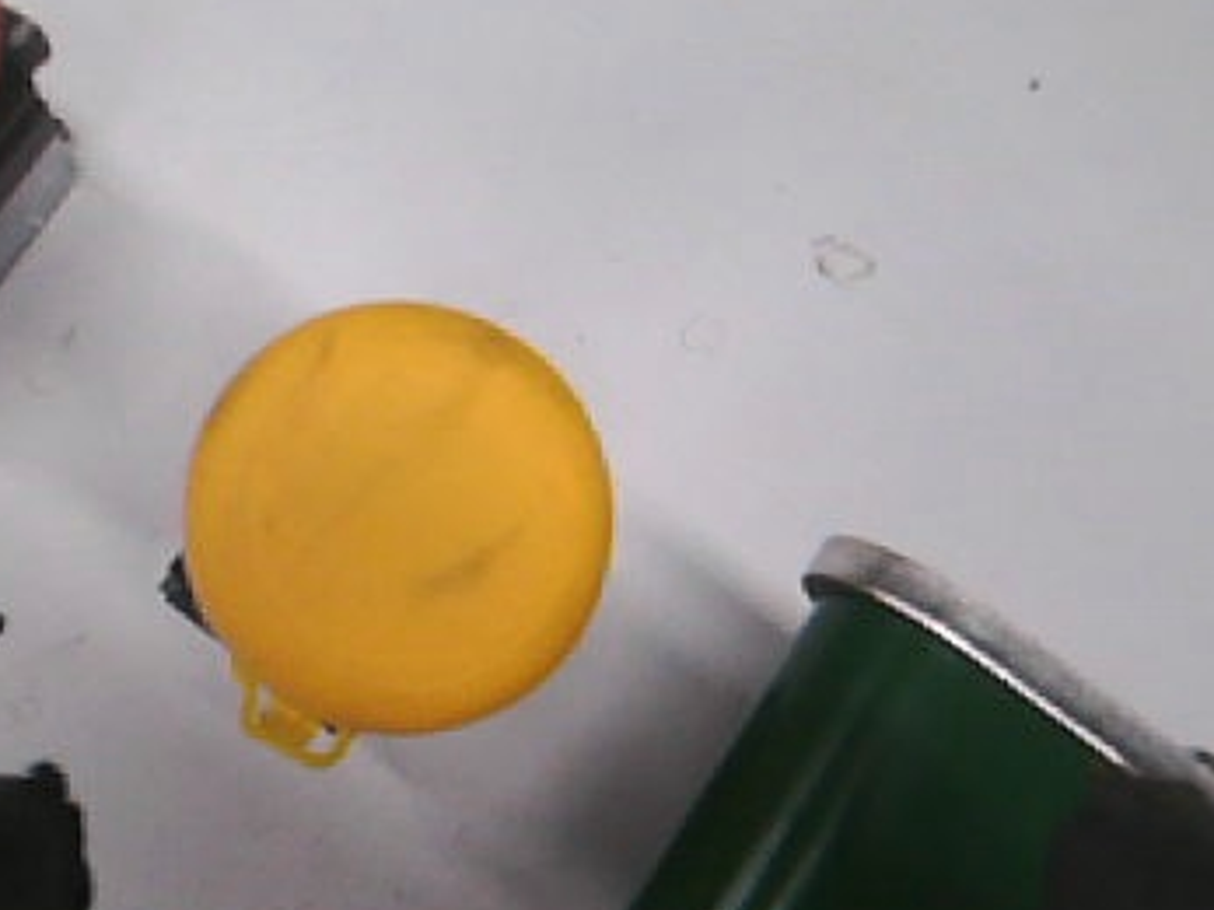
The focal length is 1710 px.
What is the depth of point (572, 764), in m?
0.226
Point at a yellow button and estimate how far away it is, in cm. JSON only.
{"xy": [400, 502], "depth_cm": 15.0}
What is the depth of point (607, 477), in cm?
15.7
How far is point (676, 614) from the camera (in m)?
0.231
